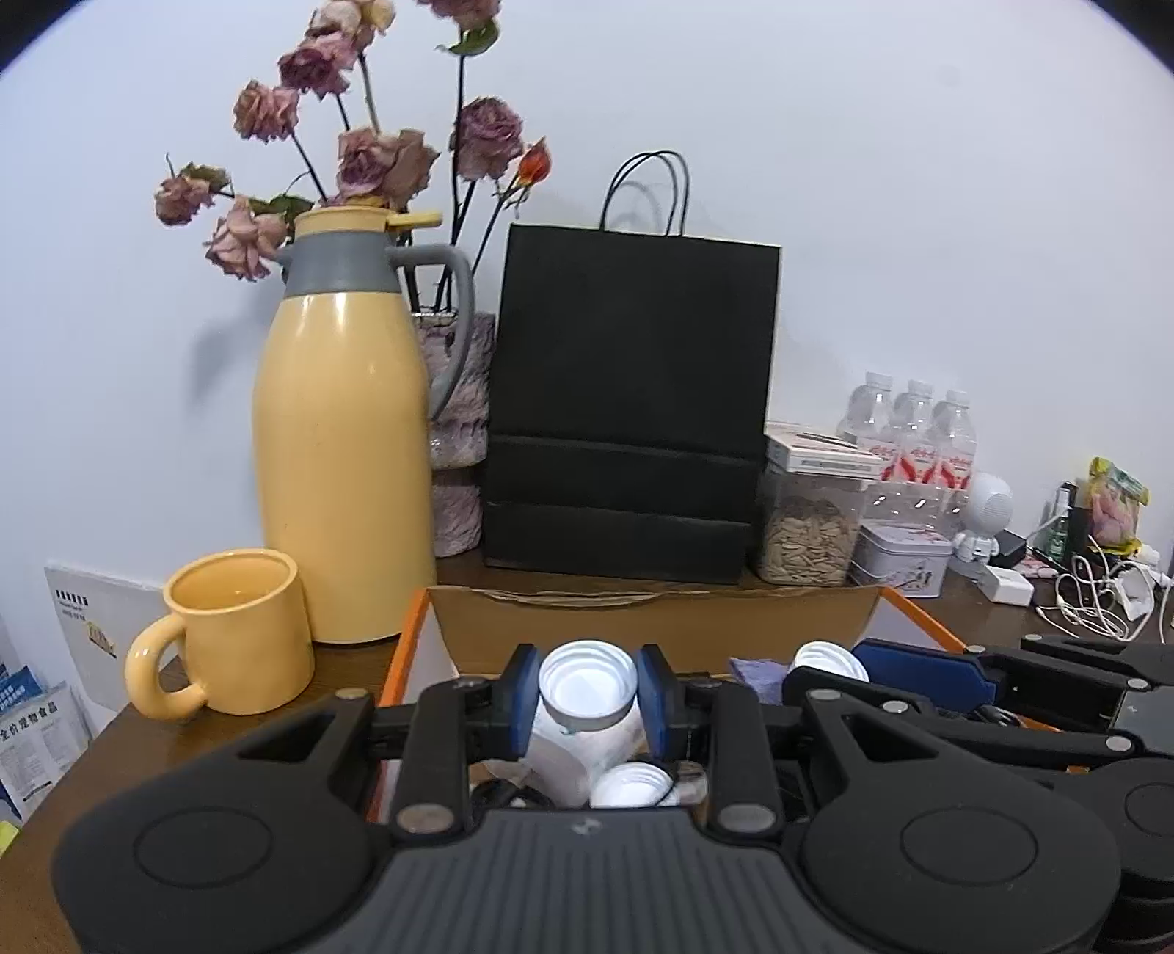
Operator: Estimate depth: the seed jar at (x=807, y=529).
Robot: 50.2 cm
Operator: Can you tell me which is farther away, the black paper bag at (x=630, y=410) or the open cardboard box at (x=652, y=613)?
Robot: The black paper bag
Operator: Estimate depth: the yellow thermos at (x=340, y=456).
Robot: 33.1 cm
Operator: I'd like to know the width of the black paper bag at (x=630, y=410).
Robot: 25.2 cm
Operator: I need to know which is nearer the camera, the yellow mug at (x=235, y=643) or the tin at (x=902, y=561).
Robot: The yellow mug
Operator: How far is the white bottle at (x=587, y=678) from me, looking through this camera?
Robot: 14.6 cm
